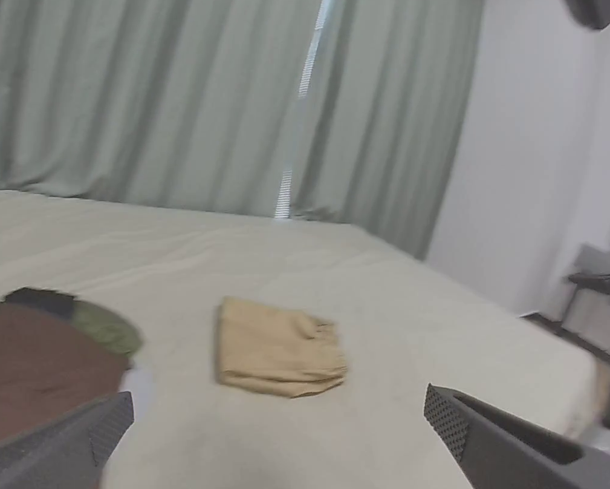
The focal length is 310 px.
[INFO] pixel column 309, row 150 z distance from camera: 1.69m
[INFO] pixel column 320, row 5/pixel column 330, row 407 closer to camera: Pixel column 330, row 407
[INFO] farther object (pixel column 514, row 154 | pixel column 56, row 144): Pixel column 514, row 154
[INFO] distance from camera to pixel column 262, row 276: 0.91m
[INFO] depth of pixel column 313, row 52: 1.46m
[INFO] 3D distance between pixel column 320, row 5 and pixel column 514, row 154: 1.61m
